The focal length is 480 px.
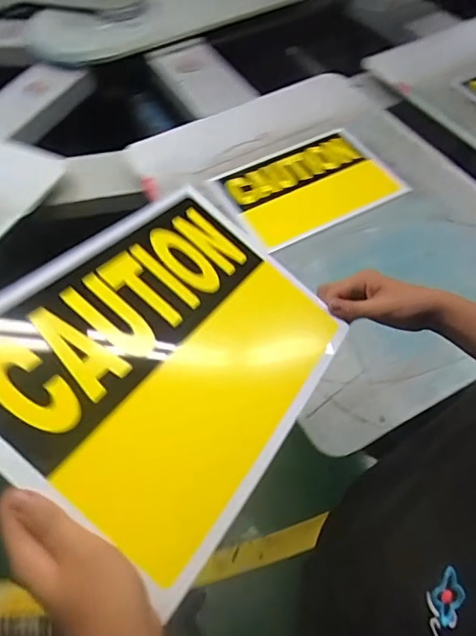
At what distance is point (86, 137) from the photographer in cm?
143.7

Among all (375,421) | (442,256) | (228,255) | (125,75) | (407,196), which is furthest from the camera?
(125,75)

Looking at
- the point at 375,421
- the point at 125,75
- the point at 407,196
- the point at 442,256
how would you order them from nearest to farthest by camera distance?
the point at 375,421 → the point at 442,256 → the point at 407,196 → the point at 125,75

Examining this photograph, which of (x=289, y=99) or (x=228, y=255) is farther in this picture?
(x=289, y=99)

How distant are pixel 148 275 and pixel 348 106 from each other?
1002 mm

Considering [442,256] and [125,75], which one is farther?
[125,75]

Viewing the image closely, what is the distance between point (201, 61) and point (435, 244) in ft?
3.07

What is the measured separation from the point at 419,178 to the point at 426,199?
0.216ft

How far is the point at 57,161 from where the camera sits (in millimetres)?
1136

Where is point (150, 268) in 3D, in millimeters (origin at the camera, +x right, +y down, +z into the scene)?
(-85, -48, 470)

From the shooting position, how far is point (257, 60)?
1.55 m

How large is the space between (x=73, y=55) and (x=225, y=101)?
0.43 m

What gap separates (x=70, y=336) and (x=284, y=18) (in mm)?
1444

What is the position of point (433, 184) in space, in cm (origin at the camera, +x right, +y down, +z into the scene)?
(40.0, -27.2, 98.5)

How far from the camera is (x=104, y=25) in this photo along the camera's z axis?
4.557 feet

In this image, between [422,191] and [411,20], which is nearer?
[422,191]

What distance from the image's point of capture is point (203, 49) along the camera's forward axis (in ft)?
4.63

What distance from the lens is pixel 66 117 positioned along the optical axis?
135.4cm

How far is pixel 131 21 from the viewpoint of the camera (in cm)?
140.4

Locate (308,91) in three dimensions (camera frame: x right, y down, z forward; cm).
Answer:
(18.0, -57.9, 123.3)

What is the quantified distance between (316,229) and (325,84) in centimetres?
52.1

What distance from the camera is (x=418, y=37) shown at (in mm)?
1333

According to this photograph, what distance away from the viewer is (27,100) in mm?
1288
